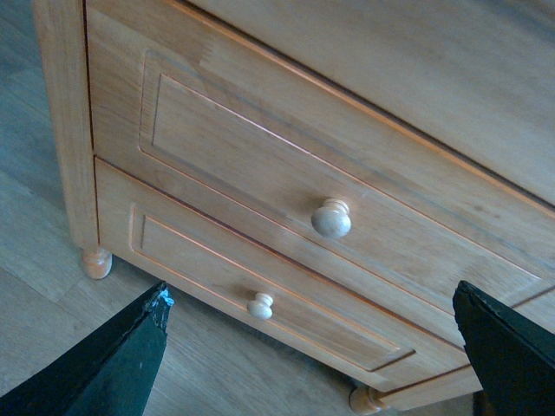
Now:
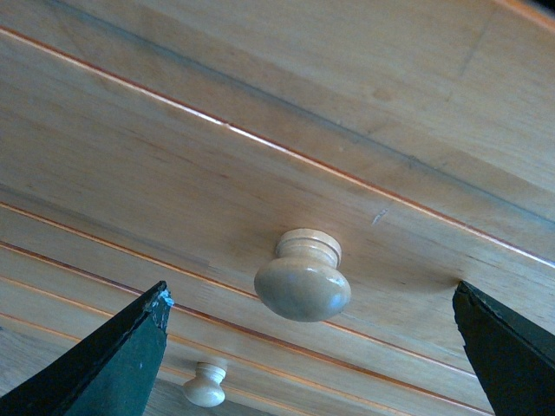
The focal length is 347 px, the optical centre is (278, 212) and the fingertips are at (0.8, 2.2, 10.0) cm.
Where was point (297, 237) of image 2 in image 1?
[330, 201]
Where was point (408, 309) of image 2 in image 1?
[379, 246]
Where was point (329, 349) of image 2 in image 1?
[339, 277]
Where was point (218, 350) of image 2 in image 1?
[272, 281]
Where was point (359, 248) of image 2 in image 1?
[356, 209]
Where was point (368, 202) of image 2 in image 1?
[360, 187]
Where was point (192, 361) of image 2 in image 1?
[253, 291]
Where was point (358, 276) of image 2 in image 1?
[356, 225]
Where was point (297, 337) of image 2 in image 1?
[323, 267]
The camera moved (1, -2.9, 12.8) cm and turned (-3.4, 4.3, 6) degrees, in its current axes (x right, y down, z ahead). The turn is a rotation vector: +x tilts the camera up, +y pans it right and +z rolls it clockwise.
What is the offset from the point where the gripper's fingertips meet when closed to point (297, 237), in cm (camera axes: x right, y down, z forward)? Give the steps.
In image 1: (330, 201)
Lens distortion: small
Corrected for the turn = (330, 201) rotated by (3.4, -4.3, -6) degrees = (301, 177)
Parallax in y = 177 - 237 = -60 px
Pixels from centre = 177 - 212 = -35 px
Depth = (focal length * move down - pixels from centre * move ahead) / parallax = (347 * (-2.9) - (-35) * 12.8) / (-60) = (-1006.3 - (-448)) / (-60) = -558.3 / (-60) = 9.3 cm
Right of the camera = (x - centre x) * depth / focal length = (297 - 278) * 9.3 / 347 = 0.5 cm
Down from the camera = (y - centre y) * depth / focal length = (237 - 212) * 9.3 / 347 = 0.7 cm
Offset = (right, down, depth) - fingertips = (0.5, 0.7, 9.3) - (0.8, 2.2, 10.0) = (-0.3, -1.5, -0.7) cm
Between the fingers? maybe
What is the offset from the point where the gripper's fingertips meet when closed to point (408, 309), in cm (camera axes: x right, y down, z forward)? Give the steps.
In image 1: (379, 246)
Lens distortion: small
Corrected for the turn = (379, 246) rotated by (3.4, -4.3, -6) degrees = (353, 216)
Parallax in y = 216 - 309 = -93 px
Pixels from centre = 216 - 212 = 4 px
Depth = (focal length * move down - pixels from centre * move ahead) / parallax = (347 * (-2.9) - 4 * 12.8) / (-93) = (-1006.3 - 51.2) / (-93) = -1057.5 / (-93) = 11.4 cm
Right of the camera = (x - centre x) * depth / focal length = (408 - 278) * 11.4 / 347 = 4.3 cm
Down from the camera = (y - centre y) * depth / focal length = (309 - 212) * 11.4 / 347 = 3.2 cm
Offset = (right, down, depth) - fingertips = (4.3, 3.2, 11.4) - (0.8, 2.2, 10.0) = (3.5, 1.0, 1.4) cm
Between the fingers? maybe
